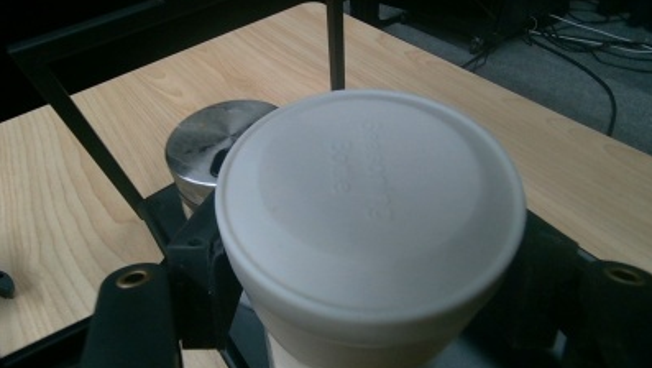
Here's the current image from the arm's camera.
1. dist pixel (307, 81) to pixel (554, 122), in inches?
They're about 8.7 in apart.
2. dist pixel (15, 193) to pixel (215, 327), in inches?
They're about 11.8 in apart.
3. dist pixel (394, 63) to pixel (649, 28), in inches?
They're about 79.6 in apart.
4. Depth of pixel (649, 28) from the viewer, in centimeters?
Depth: 167.3 cm.
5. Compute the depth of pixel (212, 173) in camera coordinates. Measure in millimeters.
The camera is 123 mm from pixel (212, 173).
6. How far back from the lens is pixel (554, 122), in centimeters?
29.8 cm from the camera.
